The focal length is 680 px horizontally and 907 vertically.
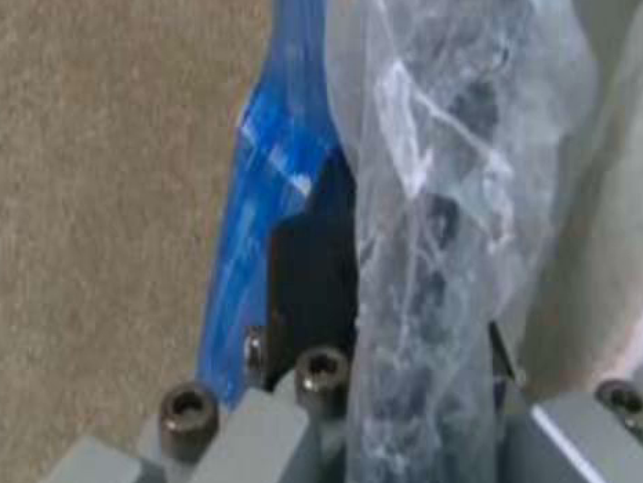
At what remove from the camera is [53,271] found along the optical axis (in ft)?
1.25

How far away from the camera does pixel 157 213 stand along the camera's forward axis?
397 mm

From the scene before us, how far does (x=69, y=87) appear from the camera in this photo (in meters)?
0.40

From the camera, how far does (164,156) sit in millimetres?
403

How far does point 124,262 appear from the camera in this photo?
1.276ft

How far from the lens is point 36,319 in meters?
0.37

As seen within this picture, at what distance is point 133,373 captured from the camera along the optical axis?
380mm

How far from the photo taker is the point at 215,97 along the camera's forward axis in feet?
1.36

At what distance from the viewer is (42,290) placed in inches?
14.86
